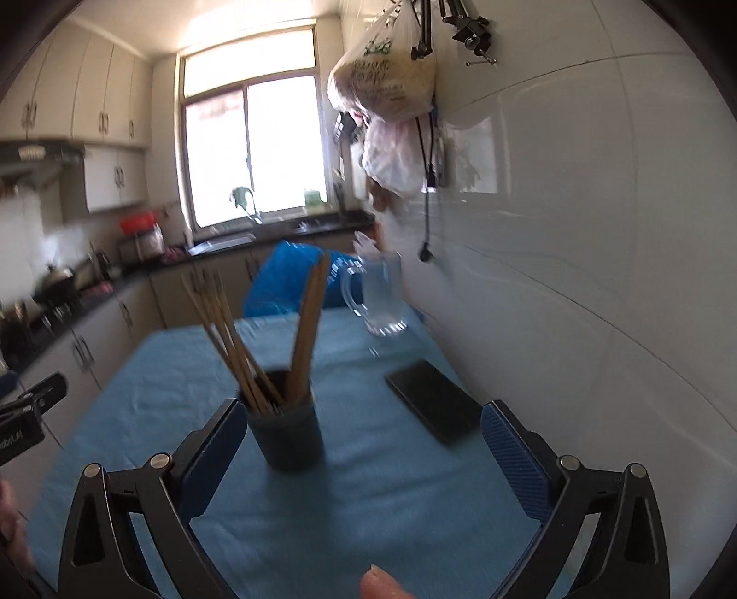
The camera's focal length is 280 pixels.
[request] Find the distance between the point at [132, 232] and the point at [534, 136].
A: 225 centimetres B: 445 centimetres
[reply] A: 225 centimetres
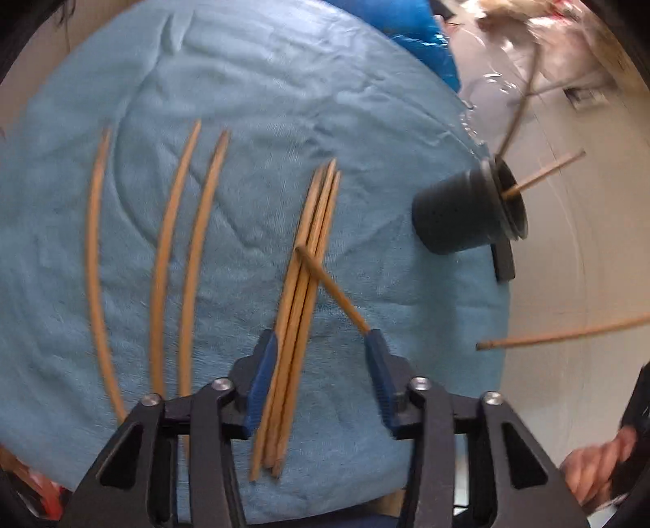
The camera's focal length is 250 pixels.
[request] Find the distance between the point at [483, 207] and the point at [166, 386].
A: 40 centimetres B: 26 centimetres
[reply] B: 26 centimetres
